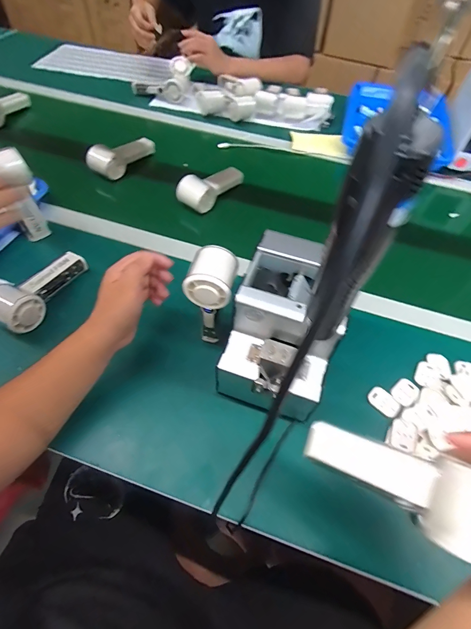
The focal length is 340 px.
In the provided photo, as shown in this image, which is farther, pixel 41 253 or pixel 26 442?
pixel 41 253

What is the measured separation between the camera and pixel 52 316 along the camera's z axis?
554 mm

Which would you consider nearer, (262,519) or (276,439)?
(262,519)

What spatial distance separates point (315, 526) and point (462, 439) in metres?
0.212

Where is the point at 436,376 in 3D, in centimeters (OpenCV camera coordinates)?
(28.7, 8.8, 48.0)

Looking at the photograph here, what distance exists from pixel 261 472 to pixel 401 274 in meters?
0.846

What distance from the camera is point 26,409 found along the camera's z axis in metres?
0.352

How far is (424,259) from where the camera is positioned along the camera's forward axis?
0.979 meters

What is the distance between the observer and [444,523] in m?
0.238

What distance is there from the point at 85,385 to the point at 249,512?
23.4 centimetres

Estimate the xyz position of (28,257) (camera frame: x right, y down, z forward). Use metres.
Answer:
(-0.384, -0.106, 0.622)

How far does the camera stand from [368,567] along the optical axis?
36.1cm

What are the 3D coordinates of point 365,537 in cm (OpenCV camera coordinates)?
(14.6, 25.0, 37.6)

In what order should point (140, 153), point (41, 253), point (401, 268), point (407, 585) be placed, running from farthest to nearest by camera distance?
point (401, 268), point (140, 153), point (41, 253), point (407, 585)

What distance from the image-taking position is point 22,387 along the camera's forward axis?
0.359 meters

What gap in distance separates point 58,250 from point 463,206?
95.0 cm

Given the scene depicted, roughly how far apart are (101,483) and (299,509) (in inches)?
12.54

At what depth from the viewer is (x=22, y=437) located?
35.2 centimetres

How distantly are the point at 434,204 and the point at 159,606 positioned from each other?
0.991m

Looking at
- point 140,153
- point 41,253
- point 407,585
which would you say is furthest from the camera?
point 140,153

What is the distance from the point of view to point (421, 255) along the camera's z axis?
97.8 cm

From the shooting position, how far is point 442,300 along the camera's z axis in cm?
101.6

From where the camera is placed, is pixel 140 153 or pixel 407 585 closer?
pixel 407 585
